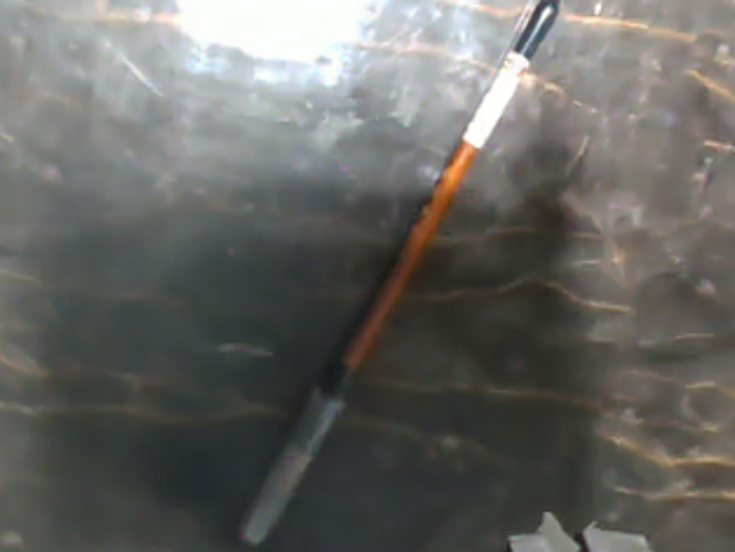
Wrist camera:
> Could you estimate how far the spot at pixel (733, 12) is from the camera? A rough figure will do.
402 mm
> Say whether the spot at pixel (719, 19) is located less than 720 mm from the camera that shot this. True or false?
true
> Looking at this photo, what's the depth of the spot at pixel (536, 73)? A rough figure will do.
401 mm
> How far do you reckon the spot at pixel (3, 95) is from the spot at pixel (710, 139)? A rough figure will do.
264 mm
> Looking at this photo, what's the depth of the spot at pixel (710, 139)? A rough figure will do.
413 mm
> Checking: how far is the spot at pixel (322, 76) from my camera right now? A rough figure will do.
395 mm
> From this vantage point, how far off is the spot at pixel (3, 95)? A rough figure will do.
386 mm
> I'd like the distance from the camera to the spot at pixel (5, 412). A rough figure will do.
413 mm
